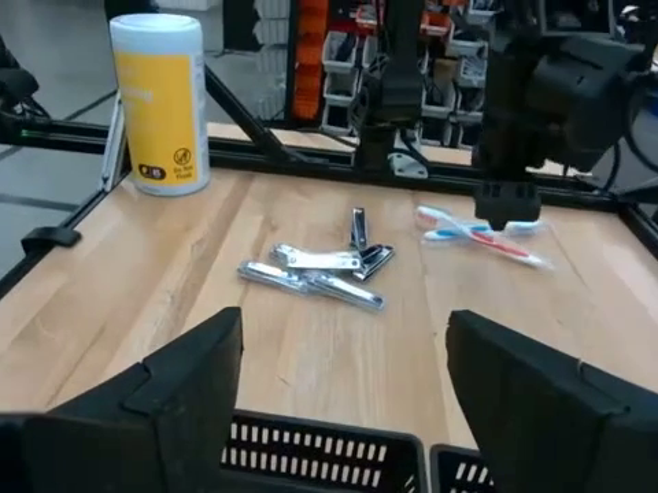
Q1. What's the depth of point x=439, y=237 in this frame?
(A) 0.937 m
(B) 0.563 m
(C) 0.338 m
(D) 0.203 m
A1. (B) 0.563 m

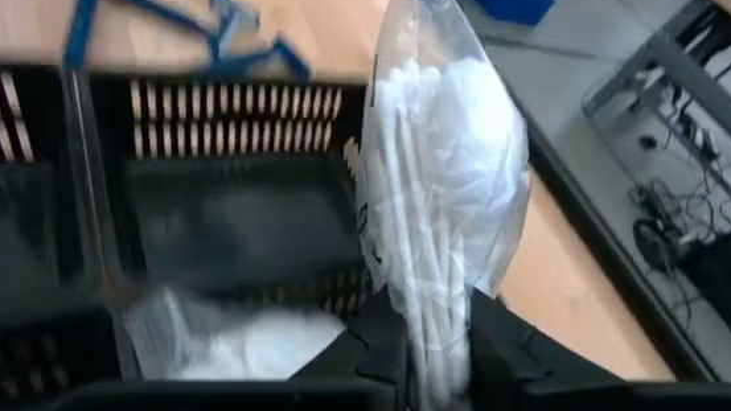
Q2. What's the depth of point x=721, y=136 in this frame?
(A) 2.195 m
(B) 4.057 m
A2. (A) 2.195 m

